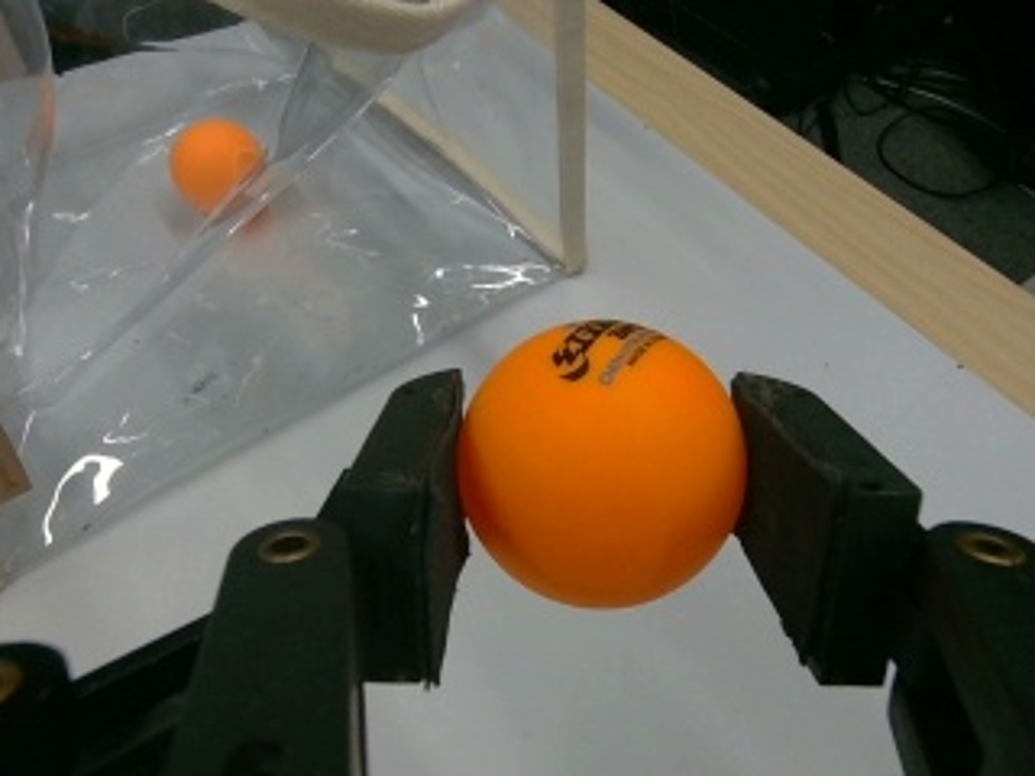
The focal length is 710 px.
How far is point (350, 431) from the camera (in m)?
0.258
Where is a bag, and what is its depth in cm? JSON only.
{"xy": [108, 328], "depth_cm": 27.7}
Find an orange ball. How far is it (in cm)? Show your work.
Position in the image: (218, 153)
Edge pixels: (179, 192), (243, 128)
Apparent span = √((243 − 179)² + (192 − 128)²) = 91 px
Physical span ≈ 3.9 cm
Distance = focal length × physical span ÷ apparent span = 710 × 3.9 ÷ 91 = 30.4 cm
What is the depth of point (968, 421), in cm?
28.1
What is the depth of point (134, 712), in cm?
6.3
